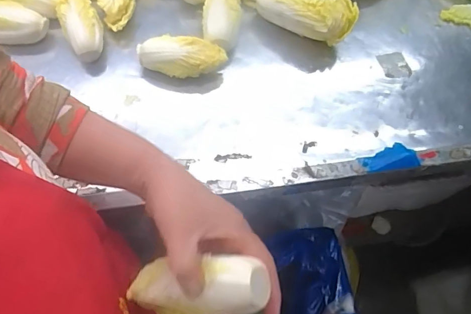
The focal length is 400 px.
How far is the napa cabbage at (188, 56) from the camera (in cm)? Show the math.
Endpoints: (137, 55), (227, 59)
Real size ≈ 12.5 cm
Size in pixels = √((227 - 137)² + (59 - 55)²) = 90 px
Depth = focal length × real size / size in pixels = 400 × 12.5 / 90 = 55.6 cm
